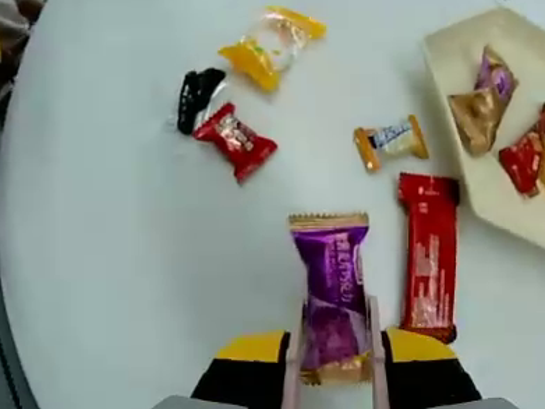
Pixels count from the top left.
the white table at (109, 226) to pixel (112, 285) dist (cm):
4
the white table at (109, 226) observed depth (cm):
18
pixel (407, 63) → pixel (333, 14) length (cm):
7
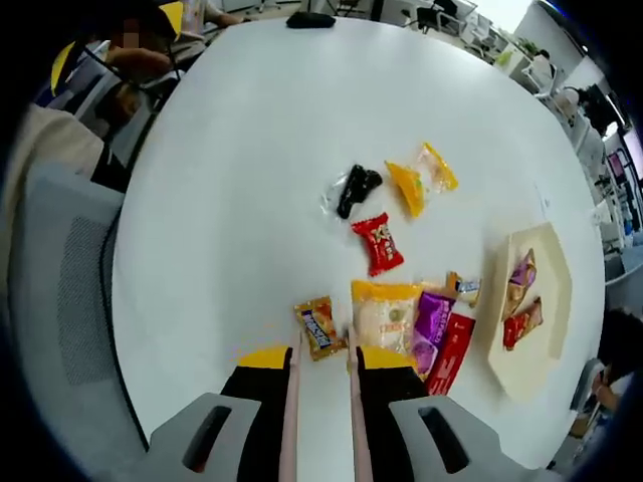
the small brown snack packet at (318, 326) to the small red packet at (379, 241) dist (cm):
7
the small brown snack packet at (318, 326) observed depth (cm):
14
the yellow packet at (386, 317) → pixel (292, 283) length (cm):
7
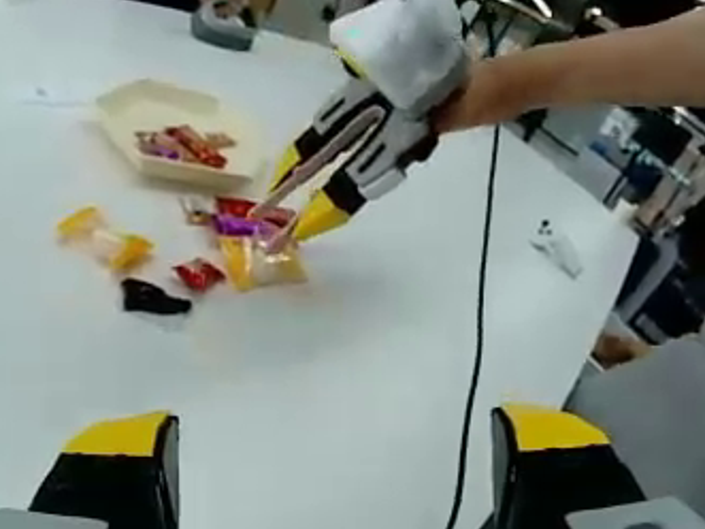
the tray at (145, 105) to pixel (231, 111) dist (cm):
11
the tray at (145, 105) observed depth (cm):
49
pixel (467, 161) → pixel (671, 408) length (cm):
80
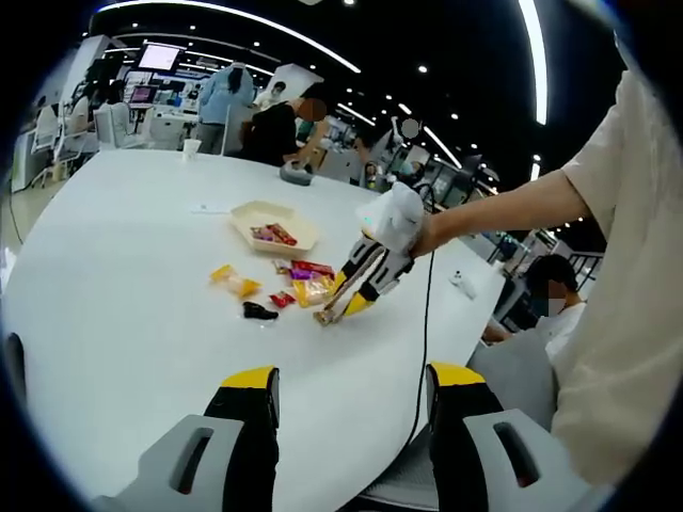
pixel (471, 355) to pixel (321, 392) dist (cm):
38
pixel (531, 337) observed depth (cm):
34
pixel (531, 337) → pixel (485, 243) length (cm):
455
